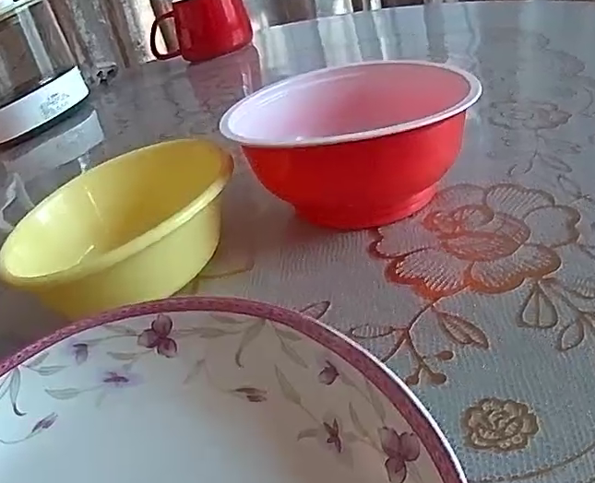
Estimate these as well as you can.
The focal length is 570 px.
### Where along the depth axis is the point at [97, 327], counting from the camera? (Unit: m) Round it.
0.19

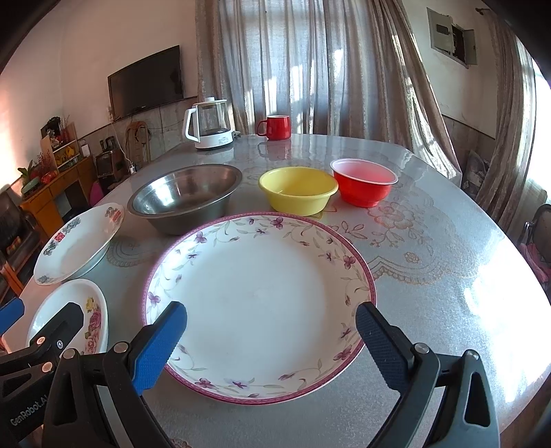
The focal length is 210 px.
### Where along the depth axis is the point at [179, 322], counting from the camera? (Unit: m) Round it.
0.10

